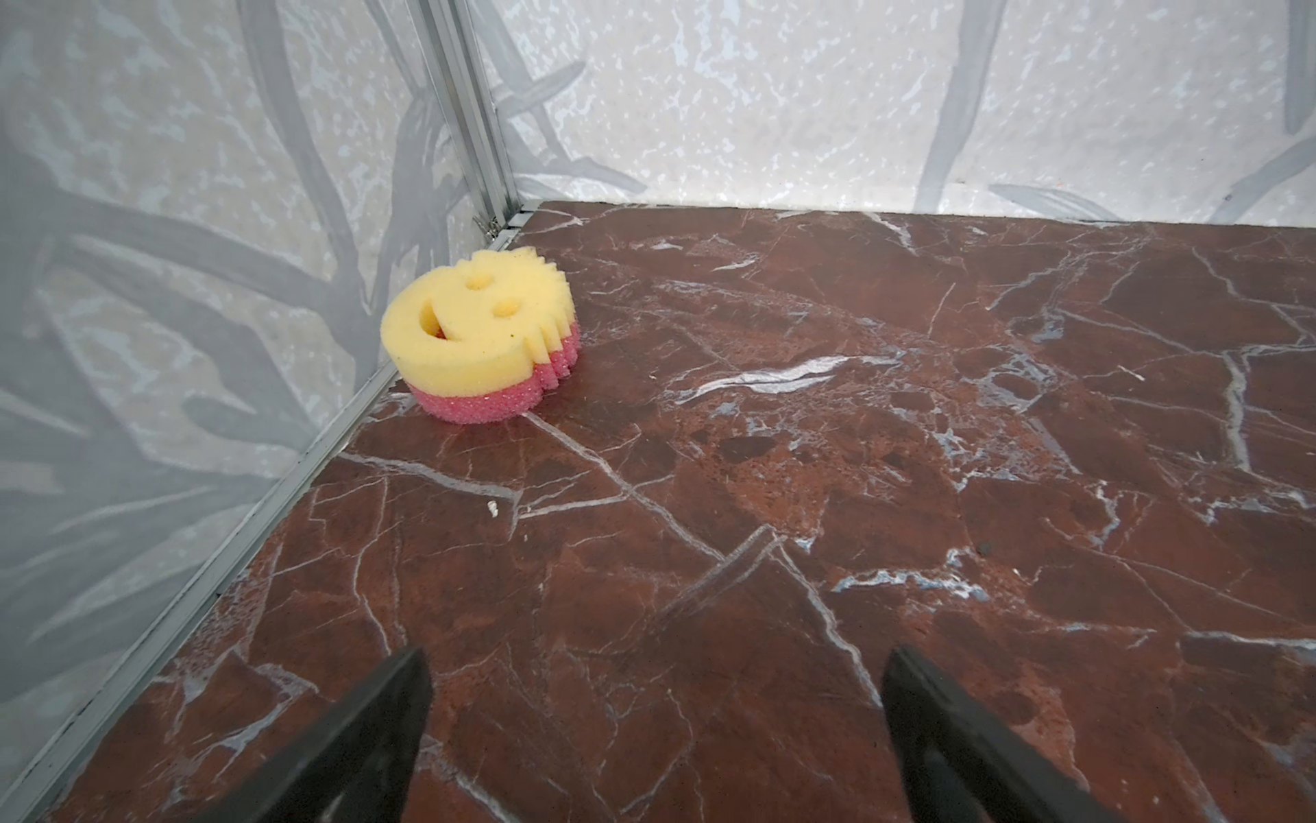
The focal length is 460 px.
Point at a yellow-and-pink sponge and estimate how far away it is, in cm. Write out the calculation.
Pixel: (482, 332)
Edge pixels: (399, 374), (572, 302)
Span in pixels = sqrt((572 - 399)**2 + (374 - 302)**2) = 187 px
Real span ~ 9.5 cm
Distance from the camera = focal length * real span / span in pixels = 460 * 9.5 / 187 = 23.4 cm
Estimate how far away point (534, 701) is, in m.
0.160
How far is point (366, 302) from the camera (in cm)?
34.3
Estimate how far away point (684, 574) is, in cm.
18.5
